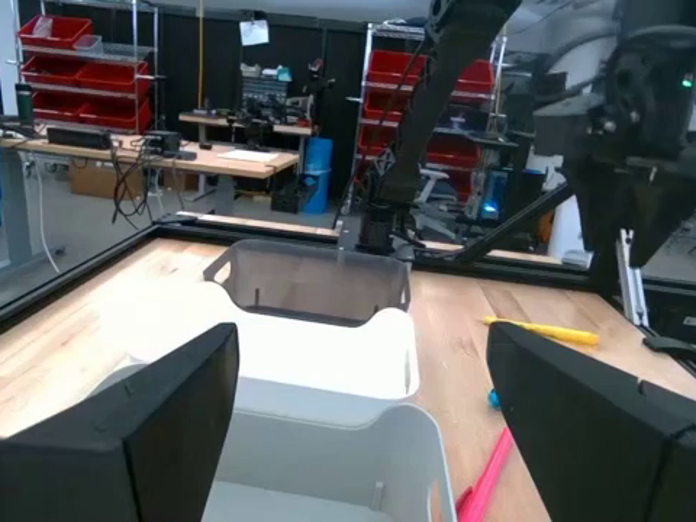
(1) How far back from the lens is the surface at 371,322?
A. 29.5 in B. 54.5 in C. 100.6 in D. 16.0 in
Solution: D. 16.0 in
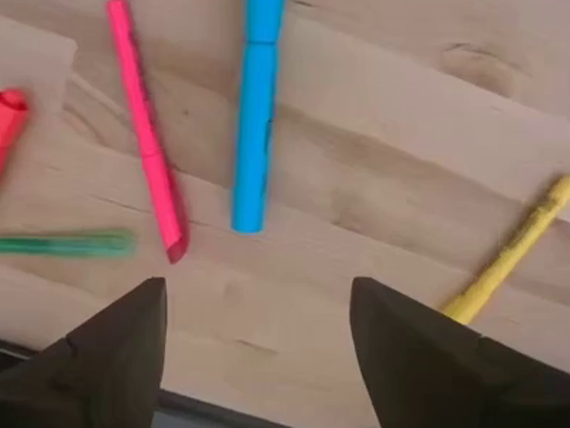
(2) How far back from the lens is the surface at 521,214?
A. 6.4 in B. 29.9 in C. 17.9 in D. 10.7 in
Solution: D. 10.7 in
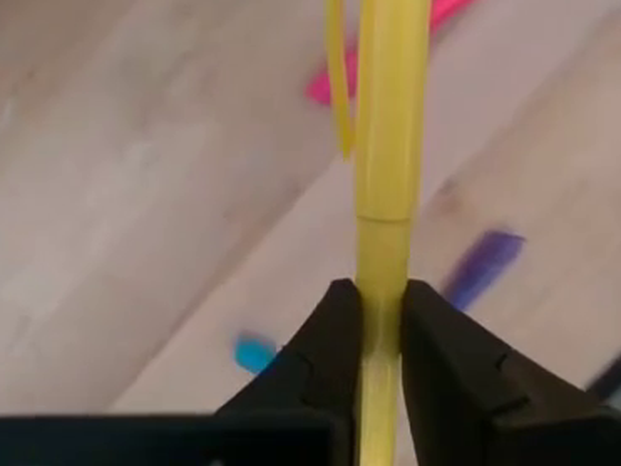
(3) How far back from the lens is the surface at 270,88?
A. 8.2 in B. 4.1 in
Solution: A. 8.2 in
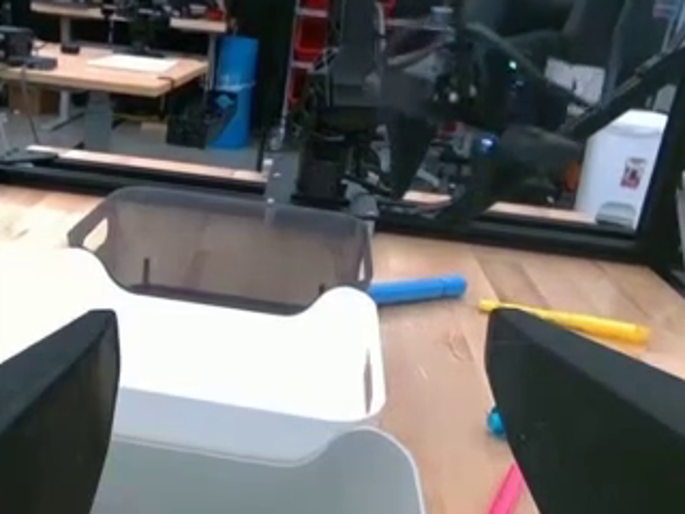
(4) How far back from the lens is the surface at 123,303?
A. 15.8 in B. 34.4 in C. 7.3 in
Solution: A. 15.8 in
